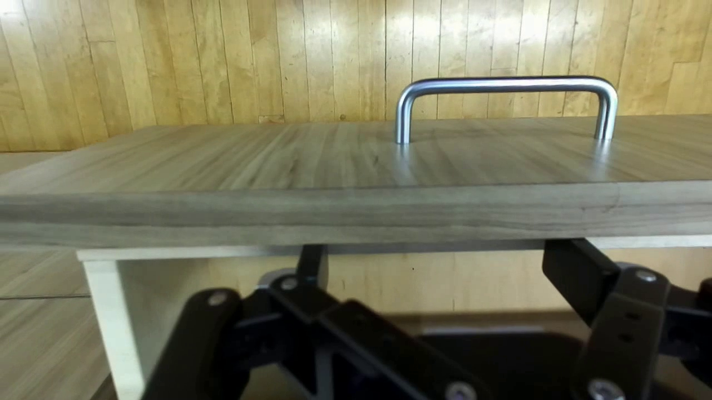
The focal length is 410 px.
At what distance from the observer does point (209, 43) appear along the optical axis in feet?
2.841

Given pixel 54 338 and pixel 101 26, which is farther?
pixel 101 26

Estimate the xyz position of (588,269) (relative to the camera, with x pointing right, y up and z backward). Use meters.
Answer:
(0.072, -0.023, -0.128)

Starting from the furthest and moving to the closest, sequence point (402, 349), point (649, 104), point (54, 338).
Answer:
1. point (649, 104)
2. point (54, 338)
3. point (402, 349)

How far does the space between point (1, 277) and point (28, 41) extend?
76.4 centimetres

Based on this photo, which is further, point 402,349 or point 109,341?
point 109,341

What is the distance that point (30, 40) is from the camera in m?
0.862

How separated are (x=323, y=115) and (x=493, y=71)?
1.270 ft

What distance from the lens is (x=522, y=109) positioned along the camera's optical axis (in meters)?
0.916

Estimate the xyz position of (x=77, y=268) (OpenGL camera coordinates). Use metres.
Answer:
(-0.251, -0.065, -0.361)

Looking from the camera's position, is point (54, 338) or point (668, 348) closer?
point (668, 348)

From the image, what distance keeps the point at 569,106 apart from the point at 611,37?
164 millimetres

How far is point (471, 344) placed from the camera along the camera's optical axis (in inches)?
3.69

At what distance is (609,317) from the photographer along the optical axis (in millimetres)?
89

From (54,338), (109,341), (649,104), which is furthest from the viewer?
(649,104)

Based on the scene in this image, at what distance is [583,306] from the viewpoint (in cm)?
13.1

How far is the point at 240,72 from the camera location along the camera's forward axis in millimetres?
884

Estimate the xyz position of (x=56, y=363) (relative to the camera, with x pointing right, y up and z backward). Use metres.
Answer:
(-0.184, -0.102, -0.247)

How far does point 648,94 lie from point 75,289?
3.622 feet

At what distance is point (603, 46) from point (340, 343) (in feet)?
3.366

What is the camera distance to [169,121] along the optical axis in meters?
0.914

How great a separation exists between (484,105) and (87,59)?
0.872 meters

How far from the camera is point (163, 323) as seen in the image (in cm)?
19.4
